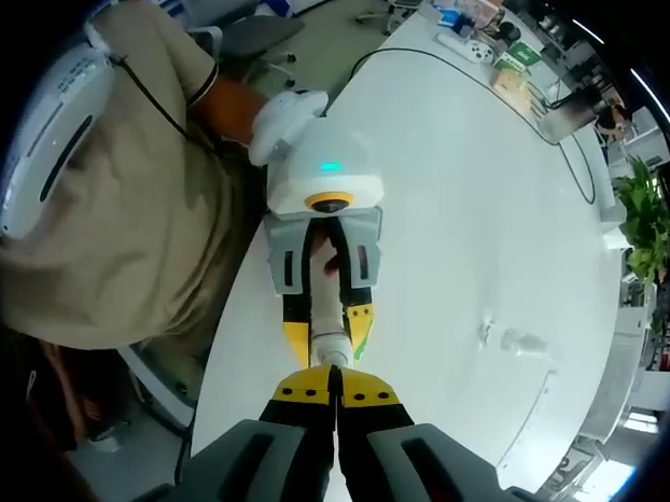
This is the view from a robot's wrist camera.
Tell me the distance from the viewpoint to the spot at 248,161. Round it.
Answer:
The camera is separated from the spot at 248,161 by 32 cm.
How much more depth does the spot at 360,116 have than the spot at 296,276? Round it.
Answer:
How much farther the spot at 360,116 is than the spot at 296,276 from the camera: 9 cm.
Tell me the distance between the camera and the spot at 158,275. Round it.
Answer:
Measured from the camera, the spot at 158,275 is 20 cm away.
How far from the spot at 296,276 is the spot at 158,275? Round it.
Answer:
The segment joining the spot at 158,275 and the spot at 296,276 has a length of 17 cm.
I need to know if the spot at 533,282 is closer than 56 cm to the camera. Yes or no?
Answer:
yes
